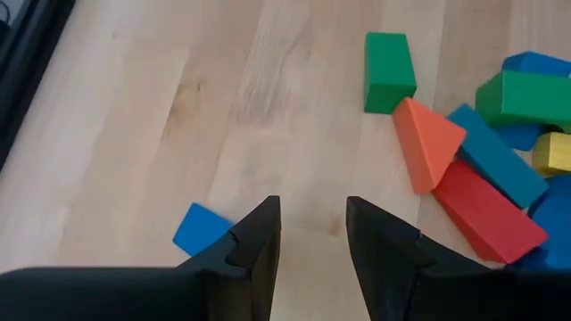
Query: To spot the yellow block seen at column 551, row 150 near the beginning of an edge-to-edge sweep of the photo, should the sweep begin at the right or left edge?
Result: right
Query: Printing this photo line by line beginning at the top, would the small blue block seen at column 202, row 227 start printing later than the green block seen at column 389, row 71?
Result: yes
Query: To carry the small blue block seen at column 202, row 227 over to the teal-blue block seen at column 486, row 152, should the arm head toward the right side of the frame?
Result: yes
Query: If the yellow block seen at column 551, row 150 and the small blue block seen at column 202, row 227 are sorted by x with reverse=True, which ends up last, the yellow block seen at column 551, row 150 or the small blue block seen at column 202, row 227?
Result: the small blue block
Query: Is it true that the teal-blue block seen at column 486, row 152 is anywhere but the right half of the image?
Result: no
